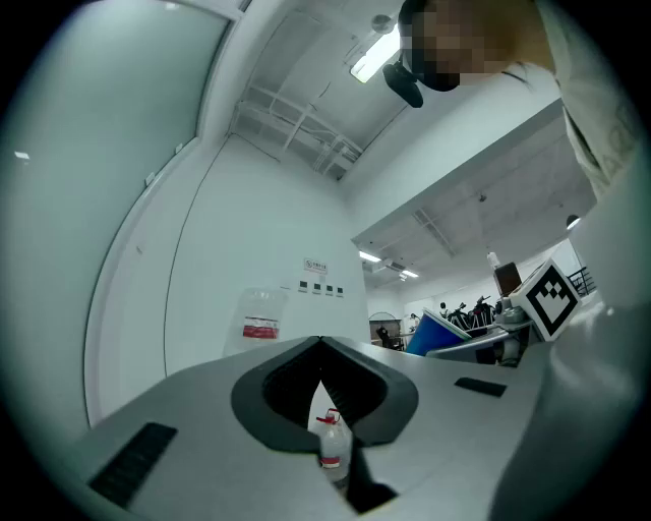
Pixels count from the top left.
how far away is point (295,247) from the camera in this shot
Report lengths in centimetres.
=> 139.0 centimetres
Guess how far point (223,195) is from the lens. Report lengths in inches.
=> 43.5 inches
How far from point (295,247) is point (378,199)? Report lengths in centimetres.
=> 118.4 centimetres
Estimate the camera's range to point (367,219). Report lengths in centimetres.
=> 185.4 centimetres
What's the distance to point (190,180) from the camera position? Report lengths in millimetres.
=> 942 millimetres
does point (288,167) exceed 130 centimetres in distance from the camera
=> yes
